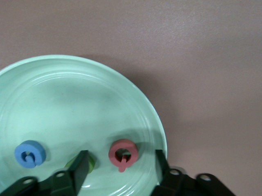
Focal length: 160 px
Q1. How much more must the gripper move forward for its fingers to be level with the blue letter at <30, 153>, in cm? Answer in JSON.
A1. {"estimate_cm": 1.7}

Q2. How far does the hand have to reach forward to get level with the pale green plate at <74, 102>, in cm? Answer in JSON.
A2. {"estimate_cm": 0.7}

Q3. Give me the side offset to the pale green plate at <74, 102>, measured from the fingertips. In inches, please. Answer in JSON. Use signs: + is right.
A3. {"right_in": -1.9}

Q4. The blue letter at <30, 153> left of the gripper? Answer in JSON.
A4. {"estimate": true}

